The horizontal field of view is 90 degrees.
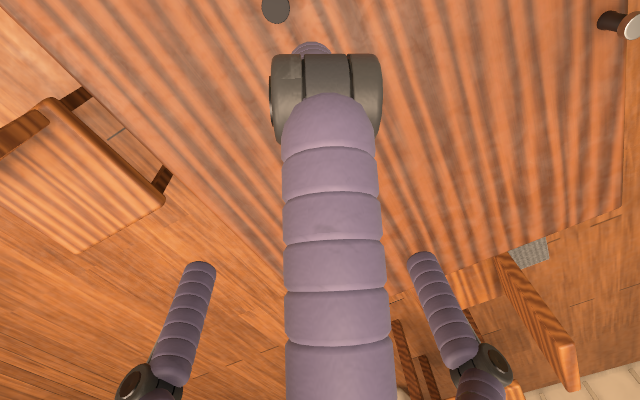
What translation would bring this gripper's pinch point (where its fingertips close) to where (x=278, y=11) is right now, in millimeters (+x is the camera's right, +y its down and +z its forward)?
(-62, -303, 378)

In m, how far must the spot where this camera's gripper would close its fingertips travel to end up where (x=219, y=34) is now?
0.556

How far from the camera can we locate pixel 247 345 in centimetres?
257.0

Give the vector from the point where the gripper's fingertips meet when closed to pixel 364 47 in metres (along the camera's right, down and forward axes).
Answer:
(0.085, -0.288, 0.466)

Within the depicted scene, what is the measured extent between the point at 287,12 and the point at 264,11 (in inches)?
1.41

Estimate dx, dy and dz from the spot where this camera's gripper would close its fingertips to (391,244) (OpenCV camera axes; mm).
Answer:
(205, 120, 782)

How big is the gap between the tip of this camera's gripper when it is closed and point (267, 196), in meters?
0.665

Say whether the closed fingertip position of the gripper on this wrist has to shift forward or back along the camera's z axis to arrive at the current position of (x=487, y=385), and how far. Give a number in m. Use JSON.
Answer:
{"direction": "back", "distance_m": 0.031}

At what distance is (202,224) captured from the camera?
179.9 cm

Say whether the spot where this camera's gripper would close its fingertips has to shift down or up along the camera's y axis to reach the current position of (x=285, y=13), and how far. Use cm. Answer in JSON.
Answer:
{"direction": "up", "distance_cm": 30.1}

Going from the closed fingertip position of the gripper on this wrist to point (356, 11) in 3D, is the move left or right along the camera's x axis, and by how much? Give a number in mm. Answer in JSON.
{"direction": "right", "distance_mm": 66}

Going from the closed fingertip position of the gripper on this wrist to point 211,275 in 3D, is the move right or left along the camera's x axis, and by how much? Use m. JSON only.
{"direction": "left", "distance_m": 0.044}

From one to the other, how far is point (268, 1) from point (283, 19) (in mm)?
33

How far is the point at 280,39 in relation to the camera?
22.82 inches

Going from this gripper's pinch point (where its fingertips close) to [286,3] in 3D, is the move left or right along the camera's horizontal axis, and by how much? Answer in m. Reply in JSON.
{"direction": "left", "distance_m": 0.049}

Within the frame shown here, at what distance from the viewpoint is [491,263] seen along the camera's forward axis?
141.2 centimetres

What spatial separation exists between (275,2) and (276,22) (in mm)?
27

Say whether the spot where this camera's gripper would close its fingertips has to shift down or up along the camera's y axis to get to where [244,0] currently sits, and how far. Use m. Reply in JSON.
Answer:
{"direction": "up", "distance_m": 0.340}

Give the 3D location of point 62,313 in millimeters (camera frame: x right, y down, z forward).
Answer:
(-1734, 765, 2175)

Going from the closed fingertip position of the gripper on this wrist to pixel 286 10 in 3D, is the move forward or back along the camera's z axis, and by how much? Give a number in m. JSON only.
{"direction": "forward", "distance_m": 0.377}
